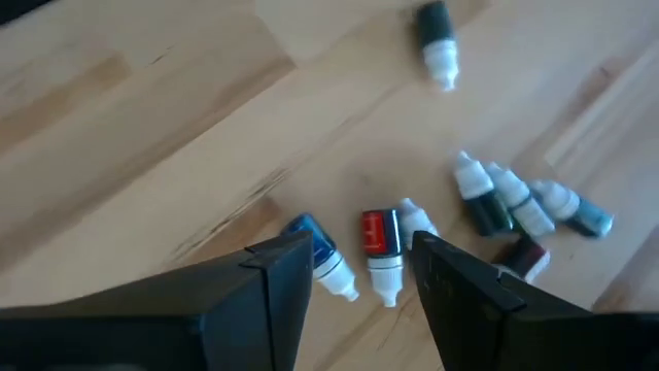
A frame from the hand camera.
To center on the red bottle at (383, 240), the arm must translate right.
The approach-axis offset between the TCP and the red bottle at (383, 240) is 5.1 centimetres.
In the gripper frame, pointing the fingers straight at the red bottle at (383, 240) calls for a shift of 1.3 centimetres right and 2.8 centimetres down.
